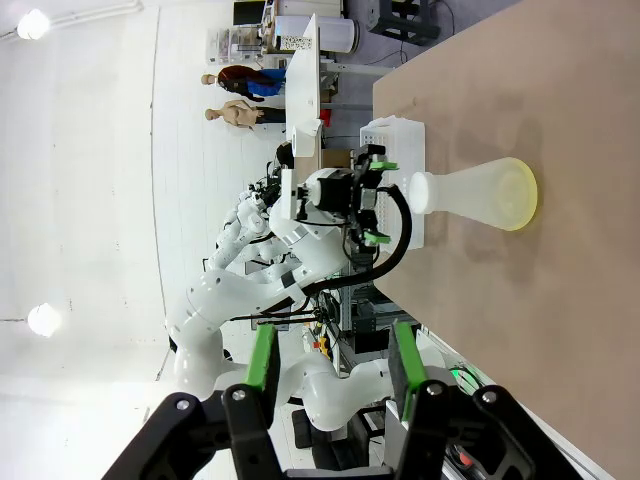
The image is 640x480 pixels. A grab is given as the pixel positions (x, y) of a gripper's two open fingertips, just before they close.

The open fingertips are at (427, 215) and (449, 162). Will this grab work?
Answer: Yes

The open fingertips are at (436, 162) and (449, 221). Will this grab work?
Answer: Yes

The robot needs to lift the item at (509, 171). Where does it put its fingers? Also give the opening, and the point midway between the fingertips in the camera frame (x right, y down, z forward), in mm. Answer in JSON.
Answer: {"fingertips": [[443, 227], [451, 160]], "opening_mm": 84, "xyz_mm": [154, -63, 422]}

